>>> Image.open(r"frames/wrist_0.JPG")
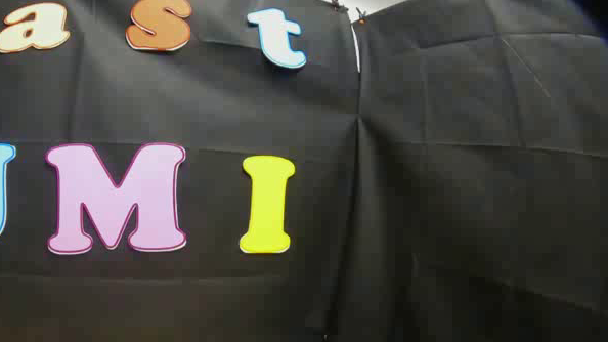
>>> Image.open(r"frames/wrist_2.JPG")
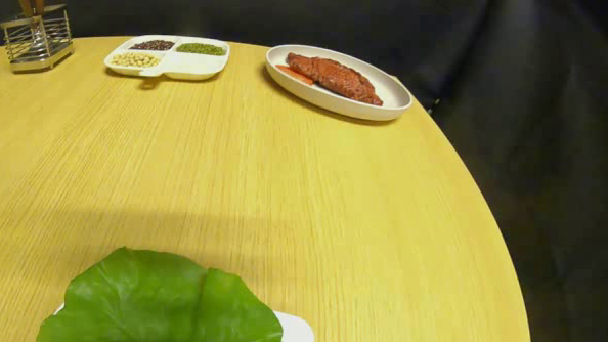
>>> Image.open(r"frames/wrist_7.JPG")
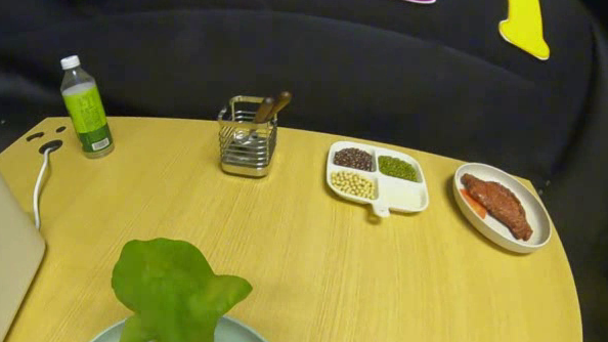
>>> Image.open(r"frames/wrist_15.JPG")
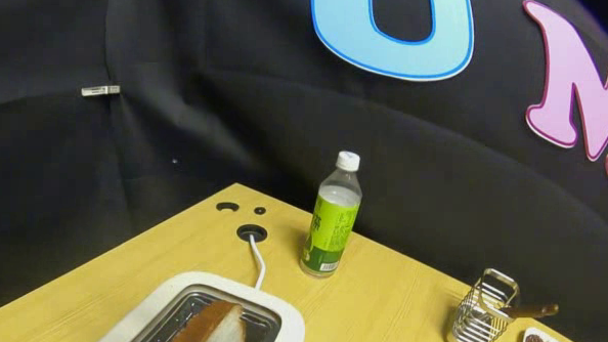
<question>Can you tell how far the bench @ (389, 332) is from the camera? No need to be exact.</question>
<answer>The camera is 418 mm from the bench @ (389, 332).</answer>
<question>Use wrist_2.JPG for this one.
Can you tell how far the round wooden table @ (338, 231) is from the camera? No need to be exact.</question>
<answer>Somewhere near 254 mm.</answer>
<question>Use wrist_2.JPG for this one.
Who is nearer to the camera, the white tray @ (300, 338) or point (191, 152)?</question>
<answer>The white tray @ (300, 338) is closer to the camera.</answer>
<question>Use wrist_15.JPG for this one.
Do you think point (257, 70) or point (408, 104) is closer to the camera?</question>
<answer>The nearer one is point (408, 104).</answer>
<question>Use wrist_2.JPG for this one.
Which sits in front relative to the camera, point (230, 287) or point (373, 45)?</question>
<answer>Should be point (230, 287).</answer>
